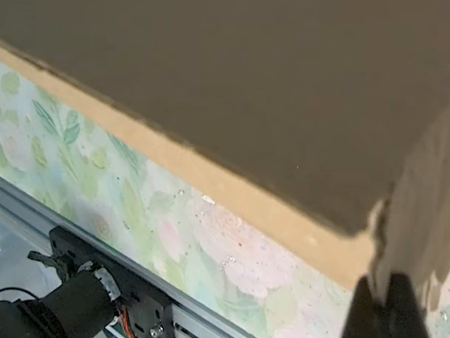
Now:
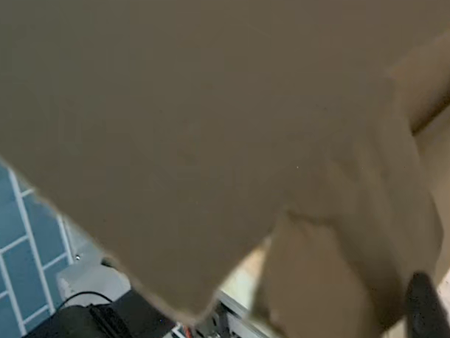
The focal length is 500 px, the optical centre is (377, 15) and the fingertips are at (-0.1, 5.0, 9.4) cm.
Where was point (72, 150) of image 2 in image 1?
[181, 104]
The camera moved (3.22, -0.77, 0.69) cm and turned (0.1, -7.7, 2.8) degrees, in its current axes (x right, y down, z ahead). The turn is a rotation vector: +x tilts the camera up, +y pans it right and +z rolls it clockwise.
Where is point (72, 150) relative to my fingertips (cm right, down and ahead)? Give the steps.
Match in image 1: (181, 104)
Lens distortion: small
Corrected for the turn = (181, 104) rotated by (-0.1, 7.7, -2.8) degrees = (259, 109)
Disparity in x = 259 − 72 = 187 px
Pixels from centre = 259 − 377 = -118 px
Depth = (focal length × move right − pixels from centre × move ahead) / disparity = (500 × 3.22 − (-118) × 0.69) / 187 = (1610 − (-81.42)) / 187 = 1691.42 / 187 = 9.0 cm
Right of the camera = (x − centre x) × depth / focal length = (72 − 377) × 9.0 / 500 = -5.5 cm
Down from the camera = (y − centre y) × depth / focal length = (150 − 15) × 9.0 / 500 = 2.4 cm
From the fingertips = (right, down, depth) − fingertips = (-5.5, 2.4, 9.0) − (-0.1, 5.0, 9.4) = (-5.4, -2.6, -0.4) cm
Between the fingers? no
